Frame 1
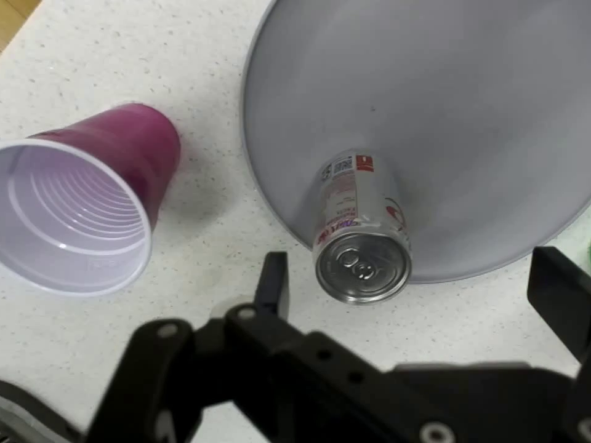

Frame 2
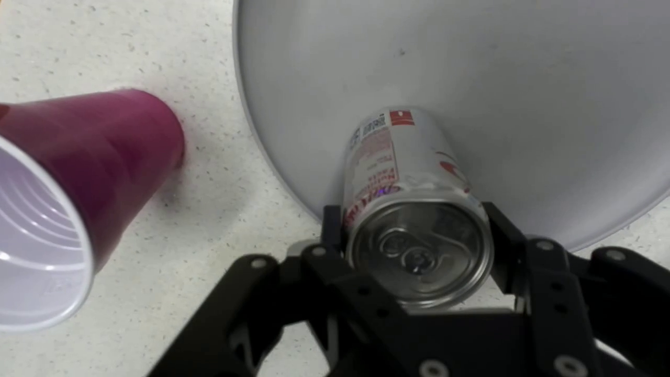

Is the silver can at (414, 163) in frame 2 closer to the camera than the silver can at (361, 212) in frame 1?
Yes.
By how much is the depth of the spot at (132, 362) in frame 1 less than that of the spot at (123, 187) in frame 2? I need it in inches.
2.7
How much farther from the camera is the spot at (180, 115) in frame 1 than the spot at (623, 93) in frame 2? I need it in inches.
4.5
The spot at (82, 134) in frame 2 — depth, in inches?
6.0
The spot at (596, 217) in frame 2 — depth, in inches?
9.3
